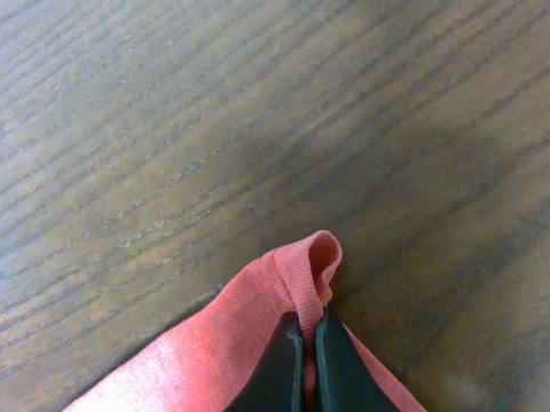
The spot at (386, 87) sits 0.104 meters from the camera.
Relative to the camera, the spot at (170, 38) sits at a depth of 0.130 meters.
Between the spot at (503, 70) and the spot at (132, 139), the one that comes first in depth is the spot at (503, 70).
By my estimate, the spot at (511, 205) is 0.089 meters from the camera.
The spot at (108, 34) lies at roughly 0.139 meters from the camera.
Relative to the camera, the spot at (392, 374) sits at a depth of 0.092 meters.
